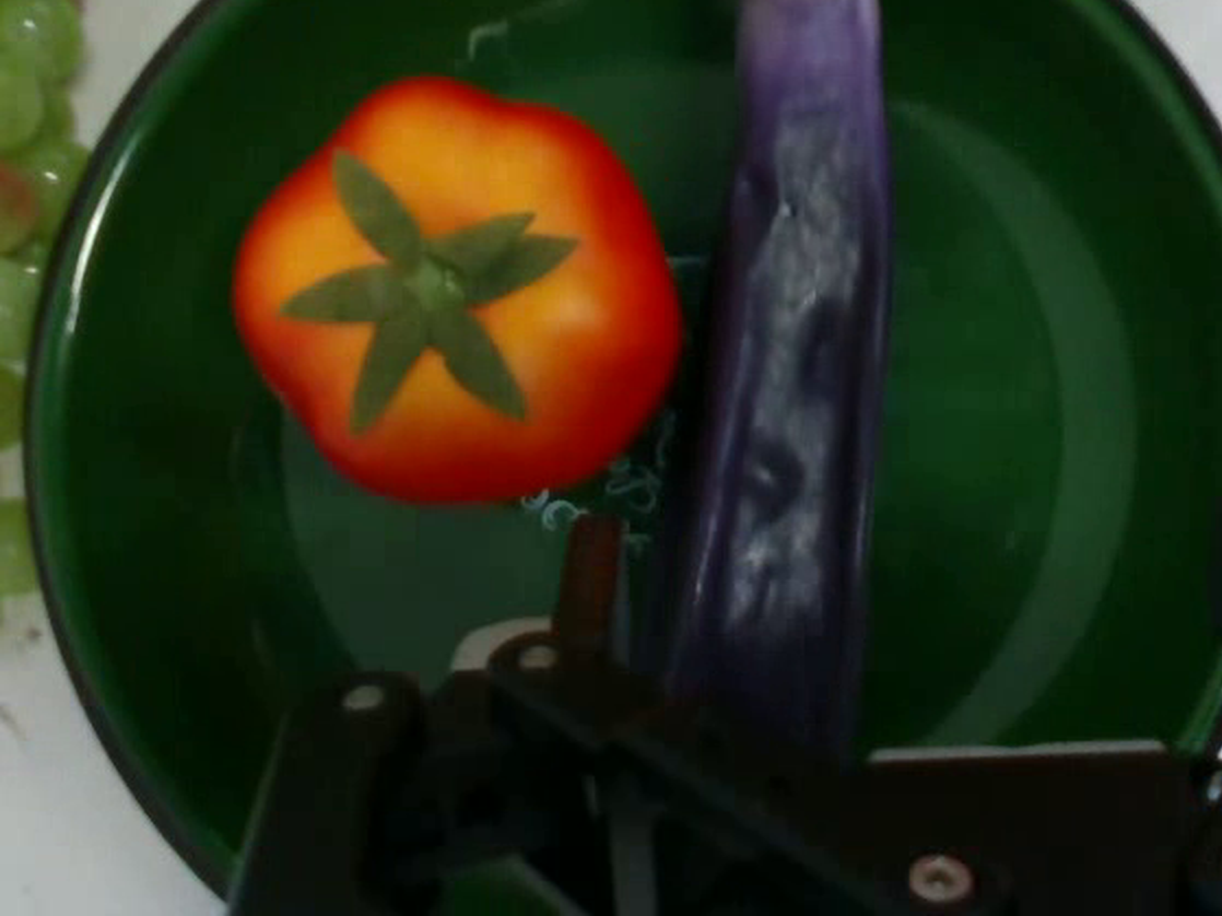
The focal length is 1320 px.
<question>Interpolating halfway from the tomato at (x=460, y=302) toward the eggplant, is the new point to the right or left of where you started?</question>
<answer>right</answer>
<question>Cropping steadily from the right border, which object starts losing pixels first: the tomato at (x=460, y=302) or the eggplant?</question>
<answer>the eggplant</answer>
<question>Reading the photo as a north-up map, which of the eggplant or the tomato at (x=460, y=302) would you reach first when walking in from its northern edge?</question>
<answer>the tomato</answer>
